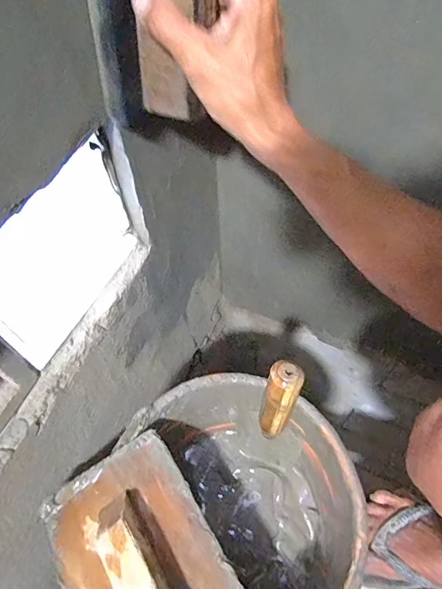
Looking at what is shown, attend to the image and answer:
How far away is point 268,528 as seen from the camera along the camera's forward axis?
57.4 cm

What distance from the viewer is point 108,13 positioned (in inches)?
11.08

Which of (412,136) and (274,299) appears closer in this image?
(412,136)

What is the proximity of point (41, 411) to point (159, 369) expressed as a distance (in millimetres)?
368

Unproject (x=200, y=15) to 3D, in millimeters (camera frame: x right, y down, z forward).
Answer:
(-14, -200, 278)

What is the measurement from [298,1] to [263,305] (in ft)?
1.90

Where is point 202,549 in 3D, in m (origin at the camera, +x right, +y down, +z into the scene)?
(-0.019, 0.254, 0.433)

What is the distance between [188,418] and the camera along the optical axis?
0.59 meters

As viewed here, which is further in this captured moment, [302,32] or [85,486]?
[85,486]

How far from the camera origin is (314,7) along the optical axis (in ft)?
1.26

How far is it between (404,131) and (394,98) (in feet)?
0.14

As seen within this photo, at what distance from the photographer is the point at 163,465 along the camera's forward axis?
1.565ft

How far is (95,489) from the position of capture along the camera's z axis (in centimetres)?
47.7

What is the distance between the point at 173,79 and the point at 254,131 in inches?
3.39

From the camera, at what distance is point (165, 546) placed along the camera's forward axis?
442mm

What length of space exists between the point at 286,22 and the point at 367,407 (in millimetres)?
983

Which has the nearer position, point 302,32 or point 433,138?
point 302,32

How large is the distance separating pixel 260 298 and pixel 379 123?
453 millimetres

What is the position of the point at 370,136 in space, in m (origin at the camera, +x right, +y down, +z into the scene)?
(0.173, -0.185, 0.468)

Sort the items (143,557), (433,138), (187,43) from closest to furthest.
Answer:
(187,43) → (143,557) → (433,138)

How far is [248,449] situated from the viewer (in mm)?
620

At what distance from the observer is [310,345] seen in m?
0.97

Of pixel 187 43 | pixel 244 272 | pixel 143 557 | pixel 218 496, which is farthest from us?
pixel 244 272
